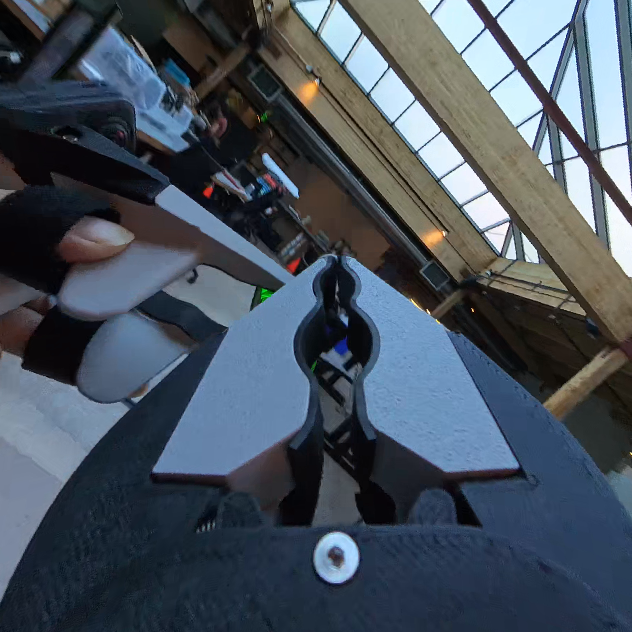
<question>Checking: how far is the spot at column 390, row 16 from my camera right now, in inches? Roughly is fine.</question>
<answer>143 inches</answer>
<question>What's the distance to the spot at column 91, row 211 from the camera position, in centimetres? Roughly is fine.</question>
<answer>13 centimetres</answer>
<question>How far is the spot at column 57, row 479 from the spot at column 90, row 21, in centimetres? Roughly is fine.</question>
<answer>120 centimetres</answer>
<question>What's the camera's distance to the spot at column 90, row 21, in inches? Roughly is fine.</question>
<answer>19 inches</answer>
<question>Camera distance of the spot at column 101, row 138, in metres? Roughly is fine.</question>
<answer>0.15 metres</answer>
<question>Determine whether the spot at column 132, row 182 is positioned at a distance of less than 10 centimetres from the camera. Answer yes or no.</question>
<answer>No</answer>
